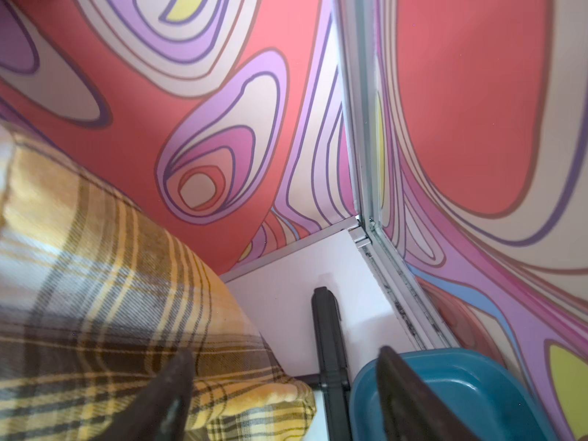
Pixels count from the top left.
Give me the depth of the blue bin located at [443, 381]. I need it in metres. ~0.298m
Check: pixel [419, 223] nearer than 0.8m to camera? Yep
What's farther from the viewpoint: pixel [78, 242] or pixel [199, 417]? Pixel [78, 242]
What depth does the camera see pixel [429, 79] at? I need it in metres. ~0.211m
